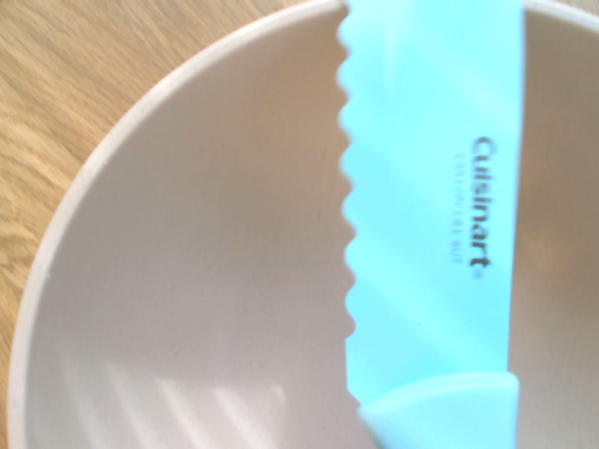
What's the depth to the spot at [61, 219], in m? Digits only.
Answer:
0.129
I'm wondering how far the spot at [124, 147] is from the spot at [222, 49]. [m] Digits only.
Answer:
0.032
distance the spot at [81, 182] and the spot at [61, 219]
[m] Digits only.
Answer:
0.009
